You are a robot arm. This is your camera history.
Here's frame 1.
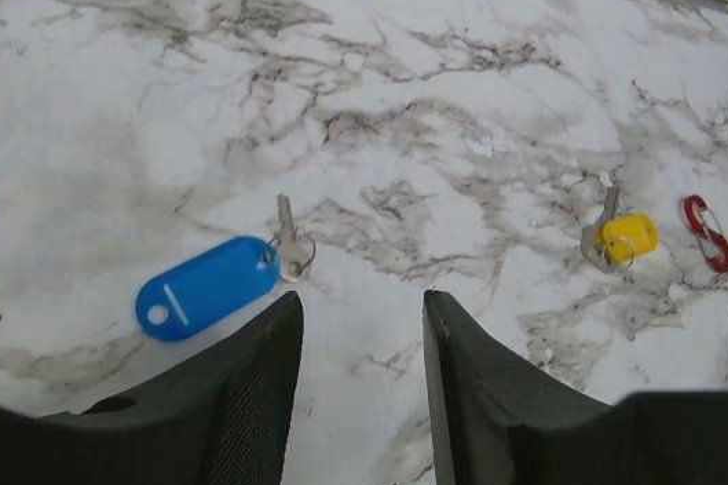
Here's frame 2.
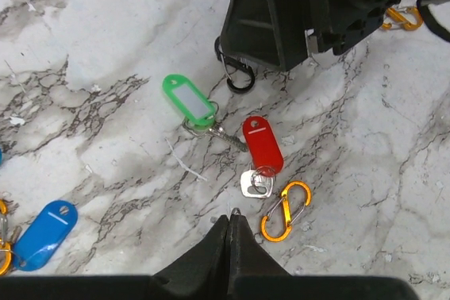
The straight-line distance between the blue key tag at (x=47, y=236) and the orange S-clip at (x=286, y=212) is 6.4 in.
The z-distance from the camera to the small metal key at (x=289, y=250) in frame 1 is 7.7 in.
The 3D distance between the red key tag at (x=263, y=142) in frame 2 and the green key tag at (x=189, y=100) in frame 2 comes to 2.5 in.
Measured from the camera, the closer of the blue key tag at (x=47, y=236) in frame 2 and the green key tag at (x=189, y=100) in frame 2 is the blue key tag.
